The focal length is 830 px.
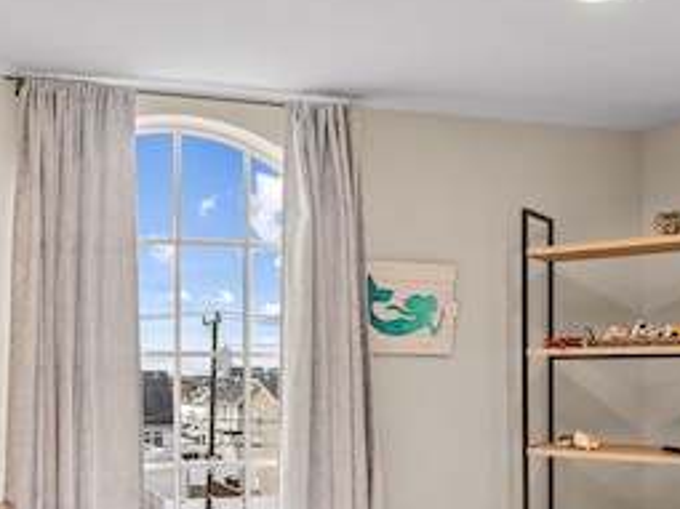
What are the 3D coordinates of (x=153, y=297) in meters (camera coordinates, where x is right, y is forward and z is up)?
(-0.78, 3.36, -0.18)

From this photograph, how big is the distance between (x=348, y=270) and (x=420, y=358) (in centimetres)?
55

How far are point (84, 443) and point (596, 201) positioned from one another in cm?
262

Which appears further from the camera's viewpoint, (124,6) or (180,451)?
(180,451)

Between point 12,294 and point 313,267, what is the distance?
1.20 metres

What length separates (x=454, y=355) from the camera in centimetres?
375

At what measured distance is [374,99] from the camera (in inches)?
142

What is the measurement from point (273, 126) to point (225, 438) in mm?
1328

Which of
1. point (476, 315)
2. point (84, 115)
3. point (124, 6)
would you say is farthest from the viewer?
point (476, 315)

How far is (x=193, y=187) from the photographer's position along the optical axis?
351cm

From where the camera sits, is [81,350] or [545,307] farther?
[545,307]

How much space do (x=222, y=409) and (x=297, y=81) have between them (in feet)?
4.45

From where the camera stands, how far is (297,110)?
11.5 ft

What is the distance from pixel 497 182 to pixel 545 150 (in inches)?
11.5

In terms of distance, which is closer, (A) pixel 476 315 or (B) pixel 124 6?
(B) pixel 124 6

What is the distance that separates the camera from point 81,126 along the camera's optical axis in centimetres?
312

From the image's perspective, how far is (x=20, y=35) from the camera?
9.08 ft

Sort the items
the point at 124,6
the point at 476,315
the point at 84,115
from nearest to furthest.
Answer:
the point at 124,6 → the point at 84,115 → the point at 476,315

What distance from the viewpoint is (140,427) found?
10.0 feet

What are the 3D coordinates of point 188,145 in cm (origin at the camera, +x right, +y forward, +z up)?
(-65, 353, 45)

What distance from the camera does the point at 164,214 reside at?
3.43m

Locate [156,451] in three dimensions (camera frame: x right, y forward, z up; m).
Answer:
(-0.77, 3.30, -0.82)

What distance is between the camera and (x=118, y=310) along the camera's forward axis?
3071mm
